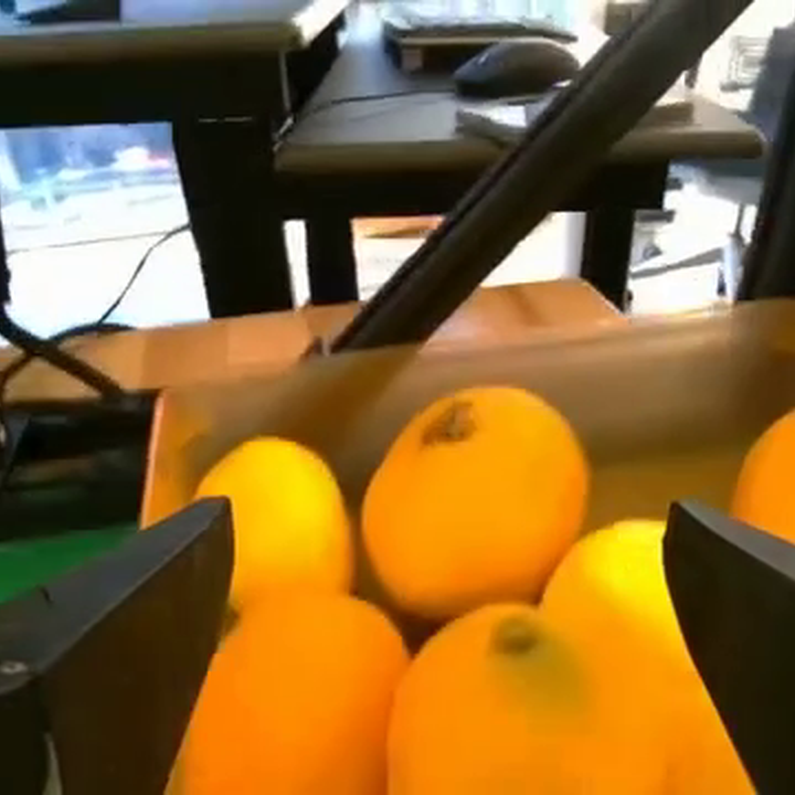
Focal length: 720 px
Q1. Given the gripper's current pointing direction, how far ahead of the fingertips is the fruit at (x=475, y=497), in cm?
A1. The fruit at (x=475, y=497): 8.1 centimeters.

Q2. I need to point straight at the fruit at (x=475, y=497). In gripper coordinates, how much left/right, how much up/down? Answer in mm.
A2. Move 13 millimeters right and 36 millimeters down.

